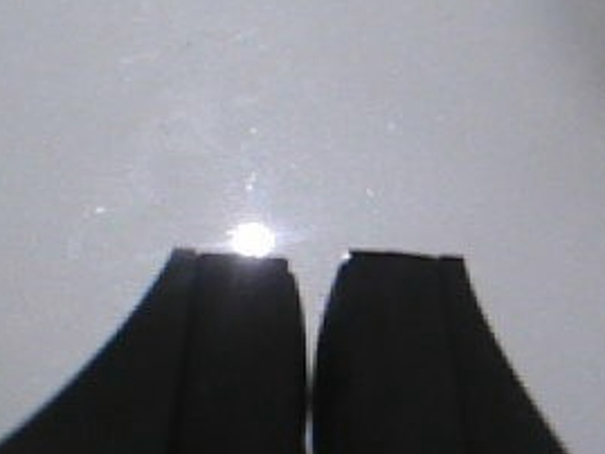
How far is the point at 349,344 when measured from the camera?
10.1 centimetres

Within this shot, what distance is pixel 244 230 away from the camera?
409 mm

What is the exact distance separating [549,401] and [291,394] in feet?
0.976

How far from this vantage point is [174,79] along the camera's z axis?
44.6 centimetres

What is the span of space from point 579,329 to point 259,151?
0.135 metres

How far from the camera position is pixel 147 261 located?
1.316 feet

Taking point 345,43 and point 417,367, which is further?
point 345,43

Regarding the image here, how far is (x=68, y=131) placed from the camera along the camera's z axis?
43.2cm

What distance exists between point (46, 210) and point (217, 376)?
0.329m

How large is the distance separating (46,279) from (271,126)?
10.4cm

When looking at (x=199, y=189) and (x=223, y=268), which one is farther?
(x=199, y=189)

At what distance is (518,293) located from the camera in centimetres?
39.7

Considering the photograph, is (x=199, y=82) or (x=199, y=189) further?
(x=199, y=82)

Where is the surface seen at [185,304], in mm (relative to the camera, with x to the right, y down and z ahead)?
(-11, 7, 105)

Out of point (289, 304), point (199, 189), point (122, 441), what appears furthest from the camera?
point (199, 189)

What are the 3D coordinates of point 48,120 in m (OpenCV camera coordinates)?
(-0.100, -0.042, 0.435)

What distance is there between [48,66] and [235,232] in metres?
0.113

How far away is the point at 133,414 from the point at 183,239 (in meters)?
0.320

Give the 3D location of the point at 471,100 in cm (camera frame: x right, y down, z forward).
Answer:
(6.8, -5.1, 44.4)

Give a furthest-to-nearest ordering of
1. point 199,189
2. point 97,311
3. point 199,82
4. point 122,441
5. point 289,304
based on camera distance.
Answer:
point 199,82, point 199,189, point 97,311, point 289,304, point 122,441

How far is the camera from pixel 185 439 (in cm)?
8.8

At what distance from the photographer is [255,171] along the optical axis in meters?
0.423

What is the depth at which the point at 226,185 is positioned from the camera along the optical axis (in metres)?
0.419
